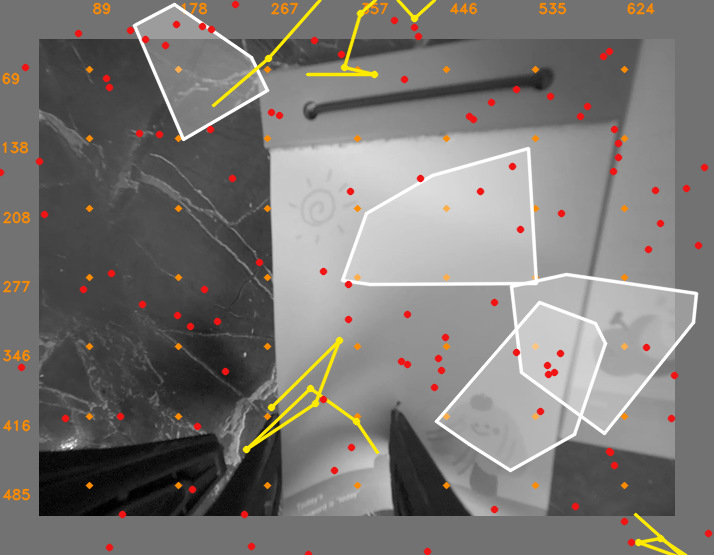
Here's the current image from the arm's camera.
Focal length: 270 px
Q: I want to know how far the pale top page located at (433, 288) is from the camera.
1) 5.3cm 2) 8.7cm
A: 2
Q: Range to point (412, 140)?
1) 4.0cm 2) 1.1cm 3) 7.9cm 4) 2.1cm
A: 3
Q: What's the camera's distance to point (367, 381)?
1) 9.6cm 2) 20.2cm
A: 1
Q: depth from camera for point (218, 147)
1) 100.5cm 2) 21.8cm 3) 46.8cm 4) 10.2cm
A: 4
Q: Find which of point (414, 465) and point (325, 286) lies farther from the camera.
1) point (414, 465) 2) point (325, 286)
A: 2
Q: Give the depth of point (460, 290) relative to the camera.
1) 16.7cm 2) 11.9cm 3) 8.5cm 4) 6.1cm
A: 3
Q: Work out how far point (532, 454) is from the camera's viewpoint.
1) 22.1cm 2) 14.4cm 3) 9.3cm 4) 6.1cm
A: 3
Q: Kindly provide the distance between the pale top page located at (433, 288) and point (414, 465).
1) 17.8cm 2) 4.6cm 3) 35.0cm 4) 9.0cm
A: 2
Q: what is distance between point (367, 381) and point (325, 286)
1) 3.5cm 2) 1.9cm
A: 1
